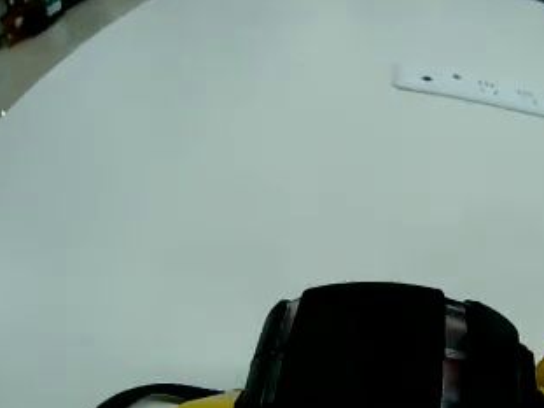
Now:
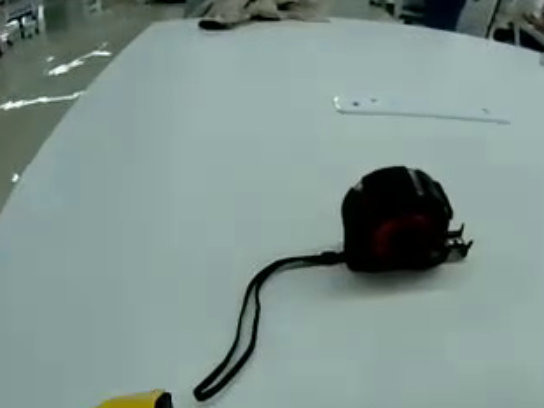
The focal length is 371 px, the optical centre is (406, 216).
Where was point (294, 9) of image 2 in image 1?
out of view
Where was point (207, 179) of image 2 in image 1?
[135, 177]
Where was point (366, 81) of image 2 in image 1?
[454, 49]
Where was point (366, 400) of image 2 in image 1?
out of view
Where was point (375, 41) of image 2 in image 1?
[481, 6]
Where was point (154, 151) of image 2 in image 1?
[105, 120]
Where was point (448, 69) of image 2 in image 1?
out of view
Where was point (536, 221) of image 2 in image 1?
out of view
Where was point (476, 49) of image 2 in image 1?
out of view
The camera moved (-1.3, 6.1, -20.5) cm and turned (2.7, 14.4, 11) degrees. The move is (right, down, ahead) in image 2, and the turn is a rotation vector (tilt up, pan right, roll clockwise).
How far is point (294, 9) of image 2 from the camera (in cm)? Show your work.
Same point in image 1: out of view, so can't triangulate
Estimated depth ~ 88.3 cm
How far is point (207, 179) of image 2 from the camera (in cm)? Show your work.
Same point in image 1: (135, 177)
Lens distortion: too large to triangulate
Estimated depth ~ 35.0 cm
